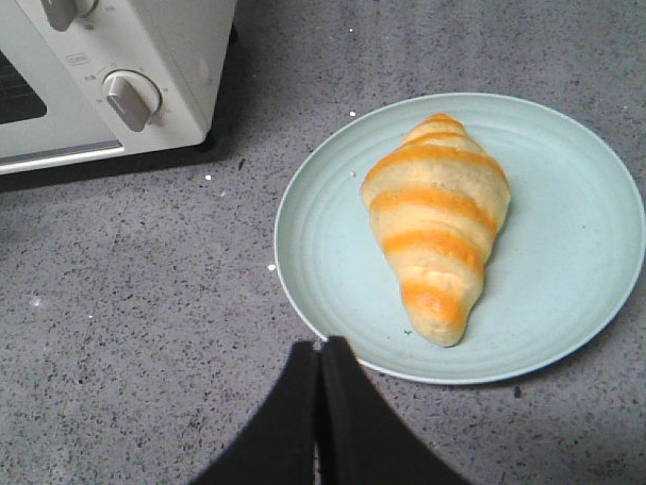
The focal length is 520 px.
Tell me if the spot at [195, 432] is nearer to the camera than 4.6 inches. Answer yes or no.
no

Tell me if the spot at [314, 341] is nearer to the camera than 7 inches. Answer yes or no.
no

Tell me if the spot at [110, 134] is nearer to the camera than 8 inches. Answer yes or no.
no

Tell me if the spot at [73, 458] is nearer to the camera than 8 inches. Answer yes or no.
no

Tell me if the spot at [193, 203] is nearer to the camera than 30 inches. Answer yes or no.
yes

